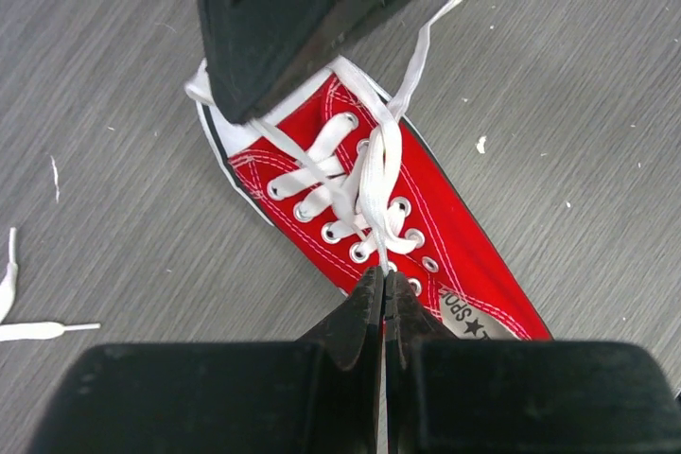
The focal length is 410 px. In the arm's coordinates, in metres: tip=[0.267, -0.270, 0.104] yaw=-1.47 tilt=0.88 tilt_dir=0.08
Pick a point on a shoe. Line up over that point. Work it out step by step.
Shoe: pixel (329, 165)
Spot straight below the gripper: (379, 260)
Offset right in the picture ≈ -0.023 m
Offset up in the picture ≈ 0.048 m
Picture right, in the arm's axes = (cos(yaw), sin(yaw)) = (cos(-1.47), sin(-1.47)) = (0.101, -0.995)
Picture up, in the arm's axes = (-sin(yaw), cos(yaw)) = (0.995, 0.101)
Move = offset right * picture right + offset up * picture up = -0.023 * (0.101, -0.995) + 0.048 * (0.995, 0.101) = (0.045, 0.028) m
New position = tip + move = (0.267, -0.270) + (0.045, 0.028) = (0.312, -0.242) m
Distance to move = sqrt(0.045^2 + 0.028^2) = 0.053 m
Lined up before the move (within 0.02 m)? 0.053 >= 0.02, so no
